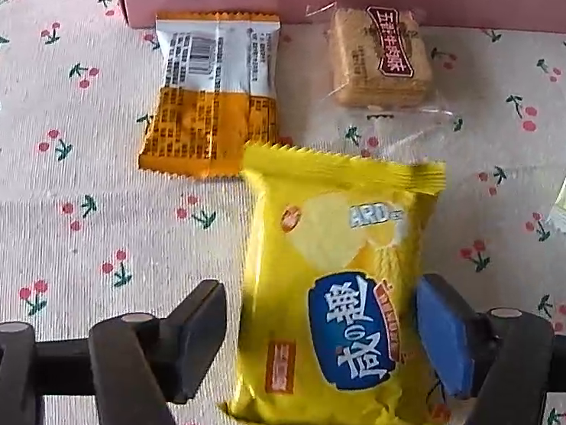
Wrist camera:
(1) Confirm or deny: the orange packet at <213, 94> is wider than 6 centimeters. Reply YES or NO.
Solution: NO
(2) The biscuit pack vs the yellow chip packet at <335, 296>, which is nearer the lens? Reply in plain English.
Solution: The yellow chip packet, it seems.
(3) If I drew a straight line from the biscuit pack at <380, 59> to the yellow chip packet at <335, 296>, how long would it be? Reply in plain English.
Solution: About 9.5 centimeters, straight-line.
(4) Please tell me the depth of the orange packet at <213, 94> as seen from the camera. Reply in plain English.
Solution: The depth is 19.9 centimeters.
